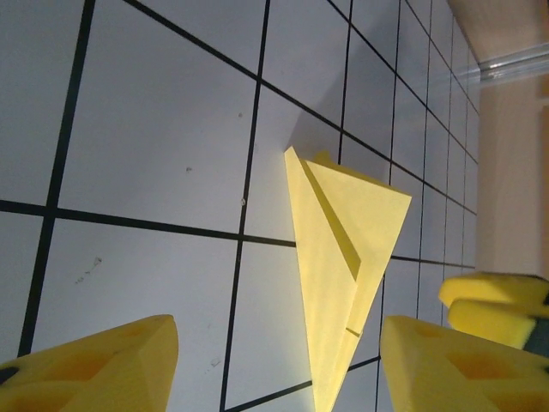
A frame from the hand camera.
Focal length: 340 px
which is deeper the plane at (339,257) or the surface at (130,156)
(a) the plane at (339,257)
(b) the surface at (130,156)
a

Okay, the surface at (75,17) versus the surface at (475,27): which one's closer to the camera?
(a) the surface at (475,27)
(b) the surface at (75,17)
b

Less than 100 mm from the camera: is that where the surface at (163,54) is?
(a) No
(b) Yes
a

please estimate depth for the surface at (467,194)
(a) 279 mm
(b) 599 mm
b

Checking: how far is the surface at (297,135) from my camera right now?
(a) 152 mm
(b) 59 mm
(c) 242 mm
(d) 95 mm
c

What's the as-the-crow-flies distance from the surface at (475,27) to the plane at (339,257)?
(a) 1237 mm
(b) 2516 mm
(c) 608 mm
c

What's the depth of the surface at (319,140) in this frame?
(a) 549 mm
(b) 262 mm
b

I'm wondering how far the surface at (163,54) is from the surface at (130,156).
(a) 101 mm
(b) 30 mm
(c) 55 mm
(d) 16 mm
c

